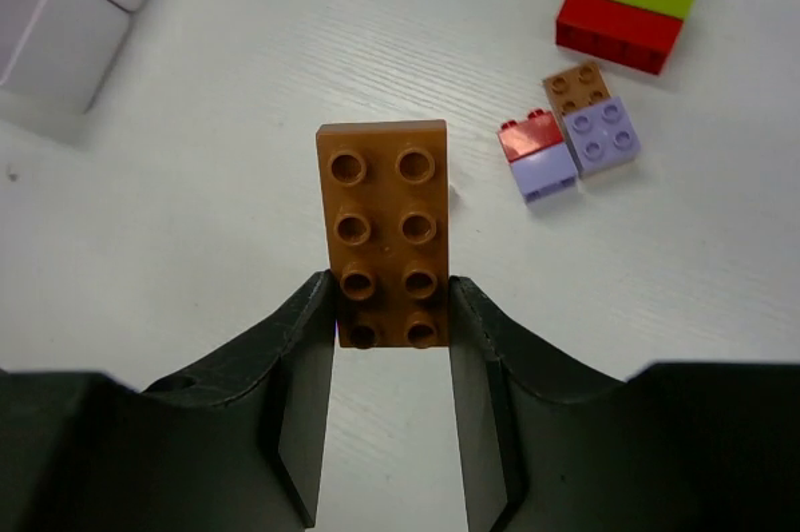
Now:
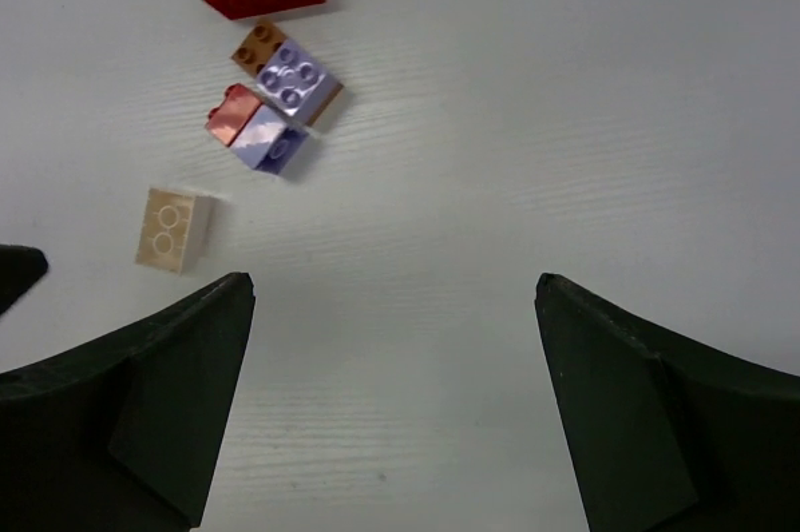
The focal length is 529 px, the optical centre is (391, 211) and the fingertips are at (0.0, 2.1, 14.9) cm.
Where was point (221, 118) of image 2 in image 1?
[515, 133]
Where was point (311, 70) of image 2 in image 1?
[627, 138]
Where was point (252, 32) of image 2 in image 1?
[577, 68]
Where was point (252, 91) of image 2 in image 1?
[556, 125]
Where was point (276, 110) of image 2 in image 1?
[573, 154]
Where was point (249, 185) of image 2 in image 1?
[494, 198]
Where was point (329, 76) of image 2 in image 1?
[635, 150]
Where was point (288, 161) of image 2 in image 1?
[542, 198]
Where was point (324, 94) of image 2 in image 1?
[617, 161]
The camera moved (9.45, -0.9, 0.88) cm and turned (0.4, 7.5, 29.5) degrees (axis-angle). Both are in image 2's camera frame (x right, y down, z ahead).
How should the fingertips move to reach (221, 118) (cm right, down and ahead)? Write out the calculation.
Match in image 1: (515, 133)
Lens distortion: small
Corrected for the turn = (515, 133) rotated by (-0.4, -7.5, -29.5) degrees = (394, 105)
Disparity in x = 394 - 221 = 173 px
Pixels from centre = 394 - 391 = 3 px
Depth = (focal length * move right - pixels from centre * move ahead) / disparity = (529 * 9.45 - 3 * 0.88) / 173 = (4999.05 - 2.64) / 173 = 4996.41 / 173 = 28.9 cm
Right of the camera = (x - centre x) * depth / focal length = (221 - 391) * 28.9 / 529 = -9.3 cm
Down from the camera = (y - centre y) * depth / focal length = (118 - 211) * 28.9 / 529 = -5.1 cm
From the fingertips = (right, down, depth) - fingertips = (-9.3, -5.1, 28.9) - (0.0, 2.1, 14.9) = (-9.3, -7.2, 14.0) cm
Would the fingertips close on that exact spot? no
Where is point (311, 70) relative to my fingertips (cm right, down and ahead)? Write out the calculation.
Match in image 1: (627, 138)
Lens distortion: small
Corrected for the turn = (627, 138) rotated by (-0.4, -7.5, -29.5) degrees = (489, 59)
Disparity in x = 489 - 311 = 178 px
Pixels from centre = 489 - 391 = 98 px
Depth = (focal length * move right - pixels from centre * move ahead) / disparity = (529 * 9.45 - 98 * 0.88) / 178 = (4999.05 - 86.24) / 178 = 4912.81 / 178 = 27.6 cm
Right of the camera = (x - centre x) * depth / focal length = (311 - 391) * 27.6 / 529 = -4.2 cm
Down from the camera = (y - centre y) * depth / focal length = (70 - 211) * 27.6 / 529 = -7.4 cm
From the fingertips = (right, down, depth) - fingertips = (-4.2, -7.4, 27.6) - (0.0, 2.1, 14.9) = (-4.2, -9.5, 12.7) cm
Would the fingertips close on that exact spot? no
